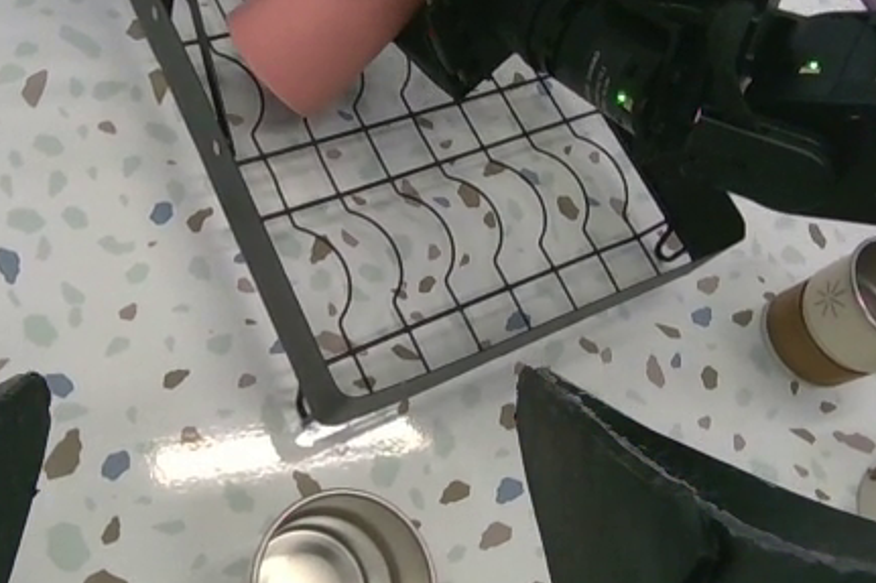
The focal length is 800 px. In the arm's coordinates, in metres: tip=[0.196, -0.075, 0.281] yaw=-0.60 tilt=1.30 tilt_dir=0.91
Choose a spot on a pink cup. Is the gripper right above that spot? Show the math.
Pink cup: at (326, 15)
Where the gripper would land: (186, 539)
Offset right in the image ~ 0.048 m
Offset up in the image ~ 0.254 m
Image right, in the arm's axes = (cos(yaw), sin(yaw)) = (cos(-0.60), sin(-0.60)) = (0.825, -0.565)
Image up, in the arm's axes = (-sin(yaw), cos(yaw)) = (0.565, 0.825)
Move = offset right * image right + offset up * image up = 0.048 * (0.825, -0.565) + 0.254 * (0.565, 0.825) = (0.183, 0.182) m
Target = tip + move = (0.196, -0.075) + (0.183, 0.182) = (0.379, 0.107) m
Distance to move = sqrt(0.183**2 + 0.182**2) = 0.258 m
Lined up (within 0.02 m)? 0.258 >= 0.02, so no
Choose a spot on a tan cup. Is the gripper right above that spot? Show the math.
Tan cup: at (858, 299)
Where the gripper would land: (186, 539)
Offset right in the image ~ 0.369 m
Offset up in the image ~ 0.130 m
Image right, in the arm's axes = (cos(yaw), sin(yaw)) = (cos(-0.60), sin(-0.60)) = (0.825, -0.565)
Image up, in the arm's axes = (-sin(yaw), cos(yaw)) = (0.565, 0.825)
Move = offset right * image right + offset up * image up = 0.369 * (0.825, -0.565) + 0.130 * (0.565, 0.825) = (0.378, -0.101) m
Target = tip + move = (0.196, -0.075) + (0.378, -0.101) = (0.574, -0.176) m
Distance to move = sqrt(0.378**2 + (-0.101)**2) = 0.391 m
Lined up (within 0.02 m)? 0.391 >= 0.02, so no
